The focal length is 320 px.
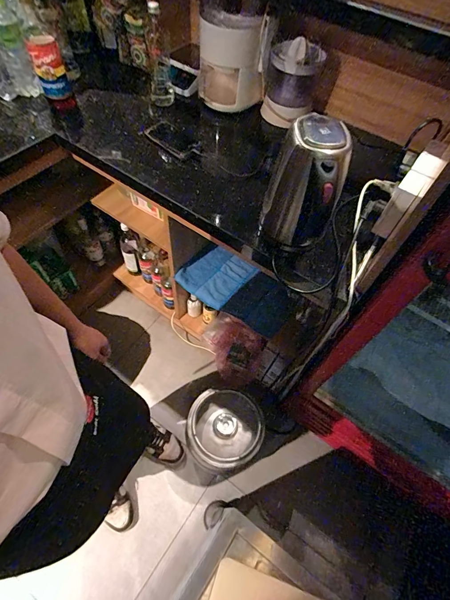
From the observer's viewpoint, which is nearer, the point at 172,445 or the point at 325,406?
the point at 325,406

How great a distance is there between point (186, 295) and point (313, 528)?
36.71 inches

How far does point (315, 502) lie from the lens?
112.7 cm

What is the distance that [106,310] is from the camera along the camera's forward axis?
144.4 centimetres

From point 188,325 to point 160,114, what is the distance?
77.2cm

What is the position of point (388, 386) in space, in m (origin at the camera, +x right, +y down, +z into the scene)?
(0.423, 0.224, 0.835)

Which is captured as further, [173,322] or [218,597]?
[173,322]

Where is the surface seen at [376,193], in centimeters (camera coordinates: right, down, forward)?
(34.5, -24.4, 73.6)

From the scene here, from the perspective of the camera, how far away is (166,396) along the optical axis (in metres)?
1.294

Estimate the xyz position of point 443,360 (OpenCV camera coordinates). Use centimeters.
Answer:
(55.4, 15.3, 81.6)

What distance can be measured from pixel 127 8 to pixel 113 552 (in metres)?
1.576

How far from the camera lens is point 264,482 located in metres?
1.170

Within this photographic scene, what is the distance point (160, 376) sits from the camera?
1342 millimetres

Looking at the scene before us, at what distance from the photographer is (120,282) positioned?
148.3 cm

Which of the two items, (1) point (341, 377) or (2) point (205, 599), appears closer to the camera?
(2) point (205, 599)

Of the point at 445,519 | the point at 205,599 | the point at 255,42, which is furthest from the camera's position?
the point at 445,519

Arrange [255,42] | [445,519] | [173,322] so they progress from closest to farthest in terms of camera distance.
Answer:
[255,42] → [445,519] → [173,322]

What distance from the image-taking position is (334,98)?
3.215 feet

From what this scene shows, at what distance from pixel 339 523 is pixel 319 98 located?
51.44 inches

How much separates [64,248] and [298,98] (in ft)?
3.196

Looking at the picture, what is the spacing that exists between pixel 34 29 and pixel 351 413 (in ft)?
4.252

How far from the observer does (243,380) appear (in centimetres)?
123.5

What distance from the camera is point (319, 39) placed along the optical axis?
0.819m
